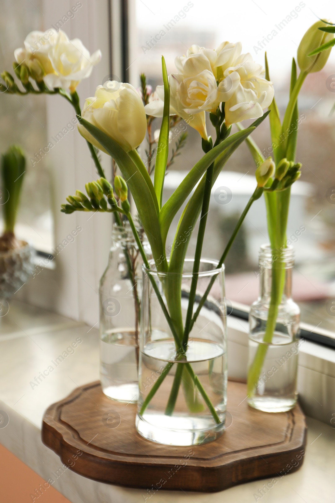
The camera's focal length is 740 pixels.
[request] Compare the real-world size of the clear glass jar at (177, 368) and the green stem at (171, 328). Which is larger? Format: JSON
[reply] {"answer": "green stem"}
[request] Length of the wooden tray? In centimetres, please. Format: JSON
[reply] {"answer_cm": 26.3}
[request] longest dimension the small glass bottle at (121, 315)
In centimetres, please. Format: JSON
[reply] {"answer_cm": 21.2}
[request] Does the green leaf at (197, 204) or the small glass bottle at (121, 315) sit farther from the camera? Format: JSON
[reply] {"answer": "small glass bottle"}
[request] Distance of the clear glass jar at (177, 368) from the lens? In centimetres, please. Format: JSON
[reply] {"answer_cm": 74.2}
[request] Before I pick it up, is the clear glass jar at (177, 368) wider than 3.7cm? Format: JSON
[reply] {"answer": true}
